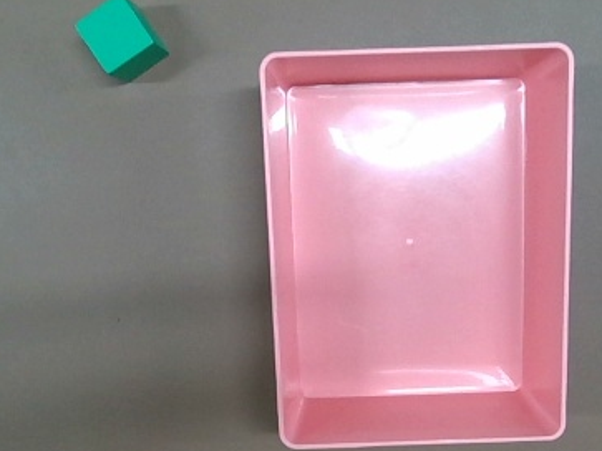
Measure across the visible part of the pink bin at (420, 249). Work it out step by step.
Physical size: about 32.7 cm
Opposite edges: (415, 50), (427, 442)
Size in the image = sqrt((427 - 415)^2 + (442 - 50)^2) = 392 px
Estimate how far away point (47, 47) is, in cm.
58.5
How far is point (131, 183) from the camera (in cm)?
60.5
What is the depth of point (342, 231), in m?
0.614
